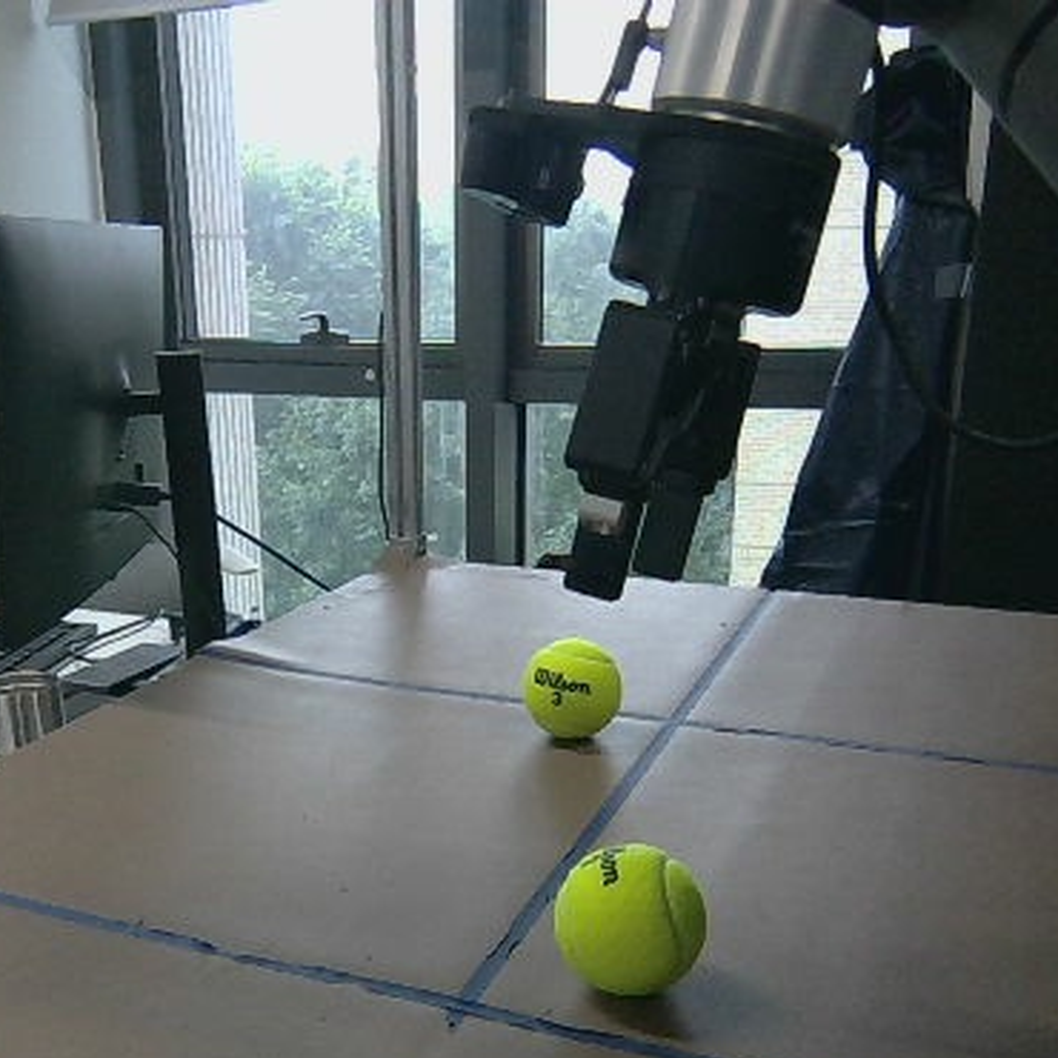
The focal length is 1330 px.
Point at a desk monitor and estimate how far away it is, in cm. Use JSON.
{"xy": [84, 427], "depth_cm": 113.4}
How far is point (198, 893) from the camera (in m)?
0.71
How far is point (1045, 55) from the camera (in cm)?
44.5
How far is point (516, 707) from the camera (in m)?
0.99
